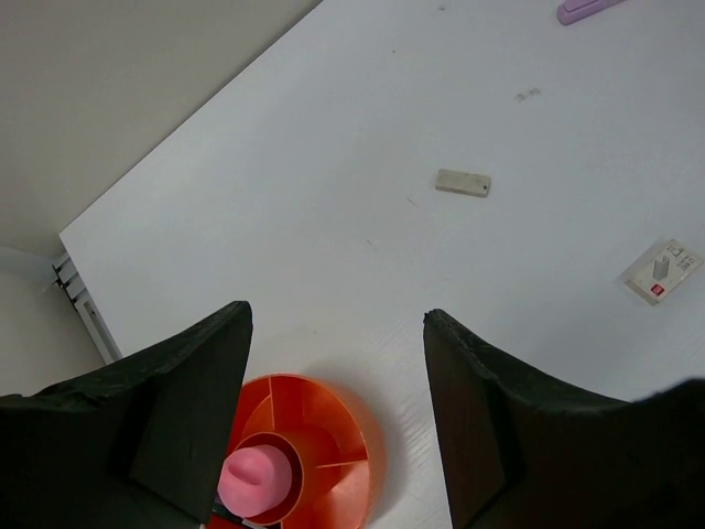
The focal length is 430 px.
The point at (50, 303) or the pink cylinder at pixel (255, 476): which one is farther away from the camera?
point at (50, 303)
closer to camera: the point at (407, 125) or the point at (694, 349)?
point at (694, 349)
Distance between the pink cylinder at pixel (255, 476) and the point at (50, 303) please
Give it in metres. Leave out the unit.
0.469
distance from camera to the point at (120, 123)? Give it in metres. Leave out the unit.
0.536
